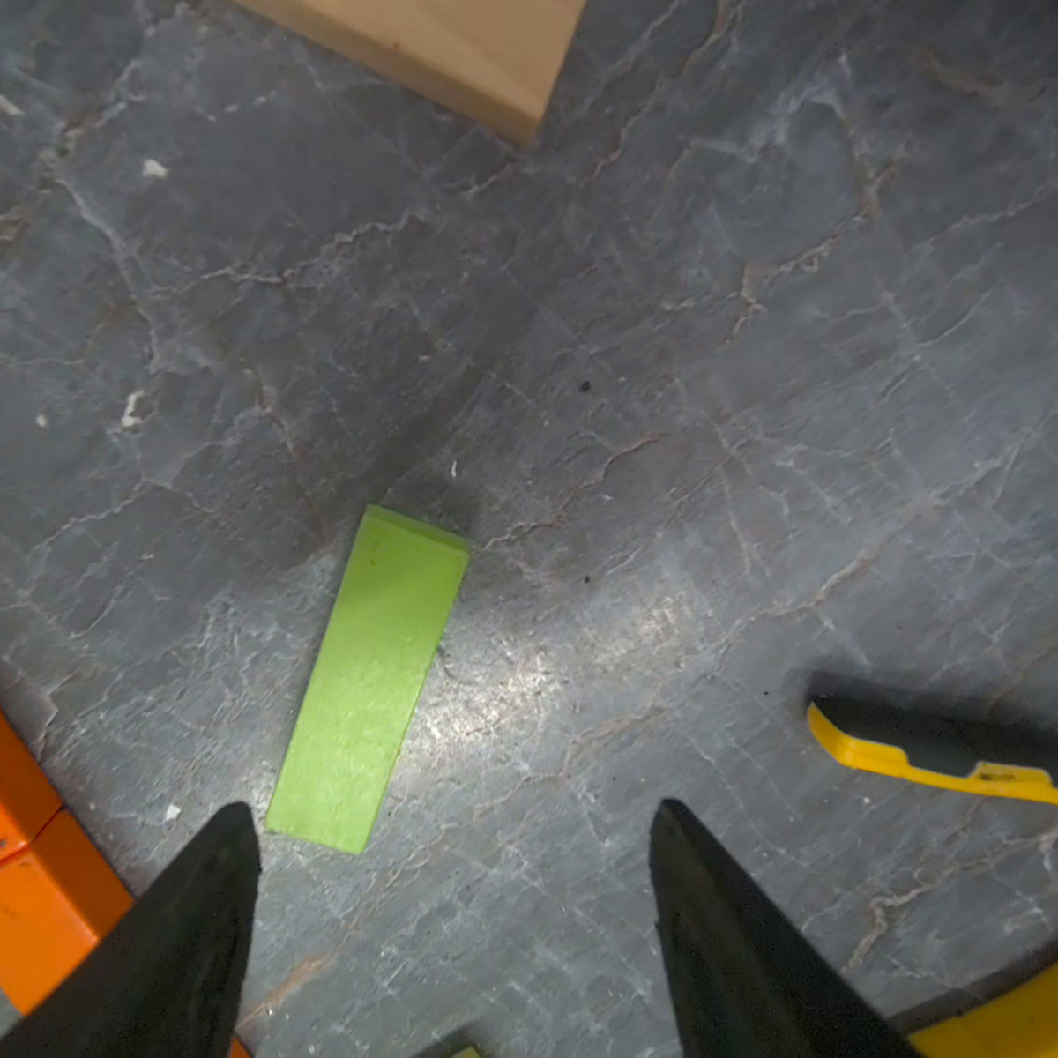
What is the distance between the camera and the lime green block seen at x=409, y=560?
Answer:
Approximately 12.9 cm
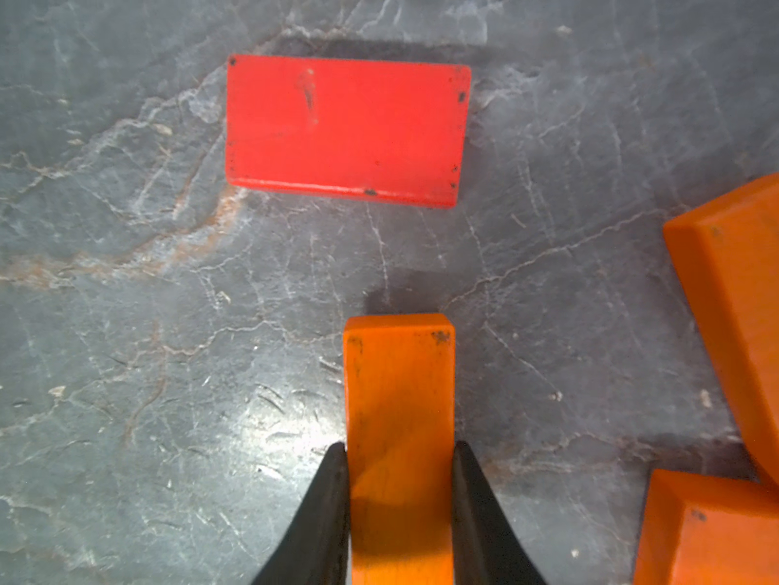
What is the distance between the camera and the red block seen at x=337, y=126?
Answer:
Approximately 8.3 cm
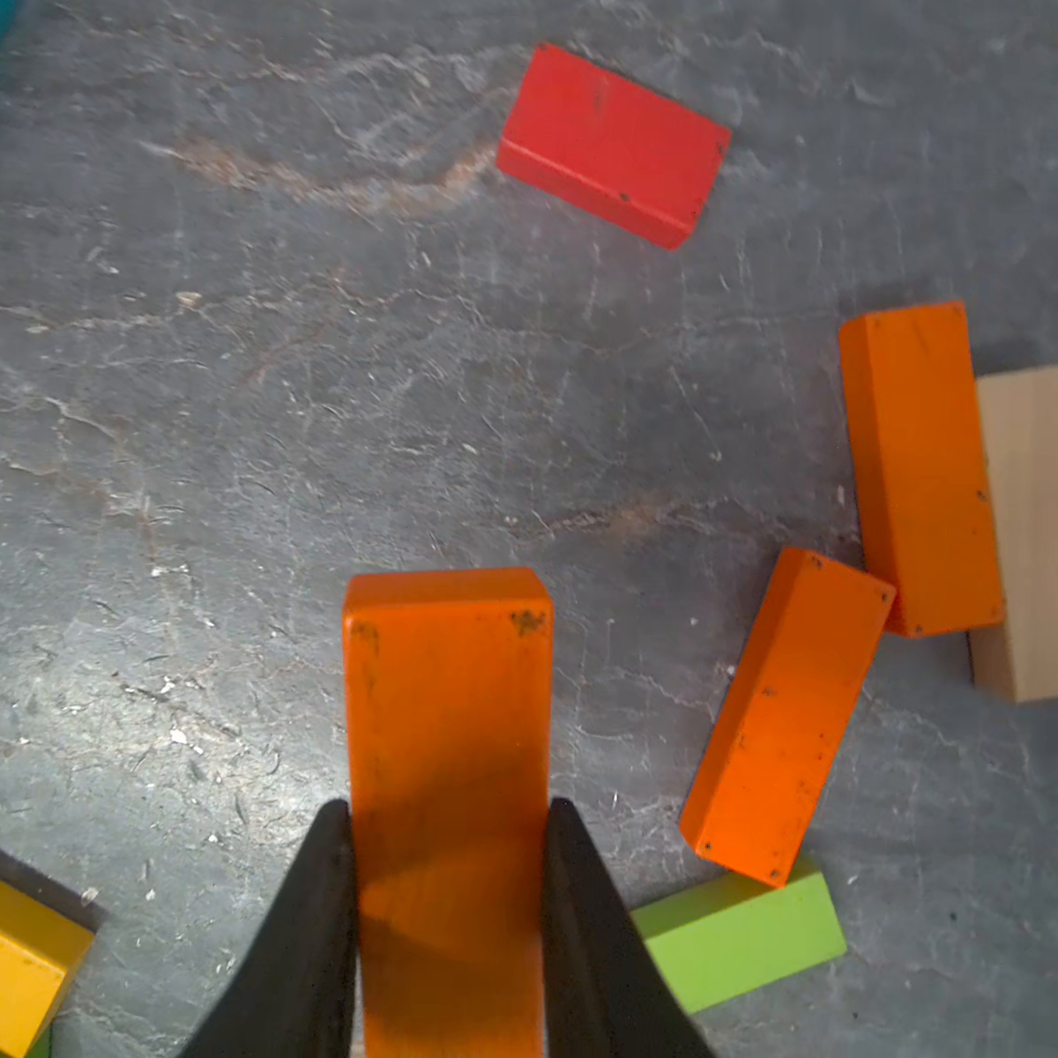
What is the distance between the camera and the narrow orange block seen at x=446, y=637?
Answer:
Approximately 8.1 cm
